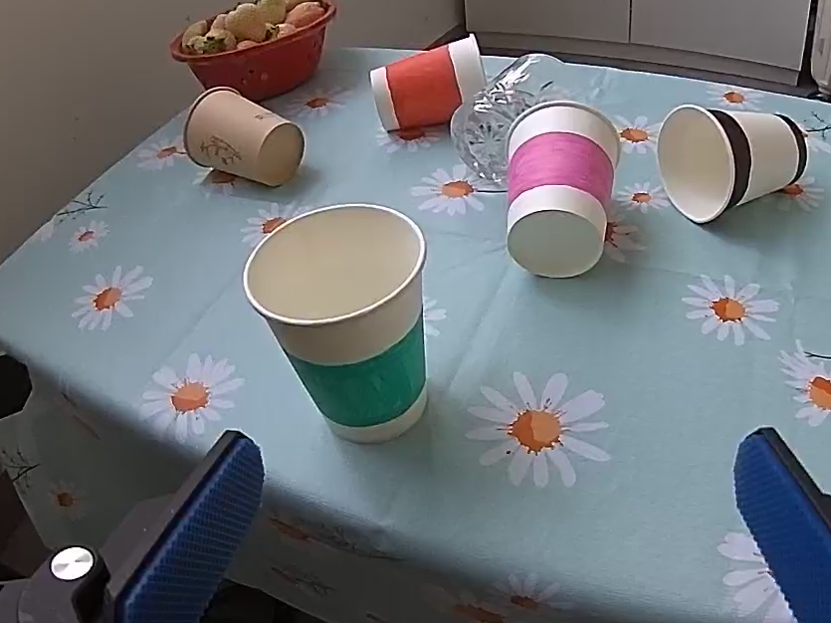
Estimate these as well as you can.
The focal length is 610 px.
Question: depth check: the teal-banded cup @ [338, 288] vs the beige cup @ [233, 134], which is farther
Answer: From the camera's viewpoint, the farther of the teal-banded cup @ [338, 288] and the beige cup @ [233, 134] is the beige cup.

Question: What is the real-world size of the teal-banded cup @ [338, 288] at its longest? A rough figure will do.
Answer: In the real world, the longest dimension of the teal-banded cup @ [338, 288] is about 10 centimetres.

